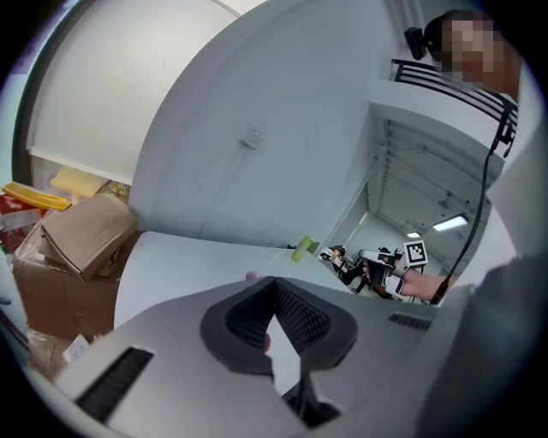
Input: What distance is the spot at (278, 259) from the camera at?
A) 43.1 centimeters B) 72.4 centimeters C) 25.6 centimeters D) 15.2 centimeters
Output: B) 72.4 centimeters
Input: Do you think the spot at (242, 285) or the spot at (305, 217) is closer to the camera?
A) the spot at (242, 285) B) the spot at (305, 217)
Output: A) the spot at (242, 285)
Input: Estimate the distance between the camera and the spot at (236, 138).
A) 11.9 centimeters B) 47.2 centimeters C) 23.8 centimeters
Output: B) 47.2 centimeters
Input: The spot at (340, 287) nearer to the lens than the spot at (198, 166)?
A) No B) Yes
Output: A) No
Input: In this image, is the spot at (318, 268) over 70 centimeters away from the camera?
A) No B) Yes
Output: B) Yes
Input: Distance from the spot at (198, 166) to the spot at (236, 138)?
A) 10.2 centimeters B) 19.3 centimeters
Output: B) 19.3 centimeters
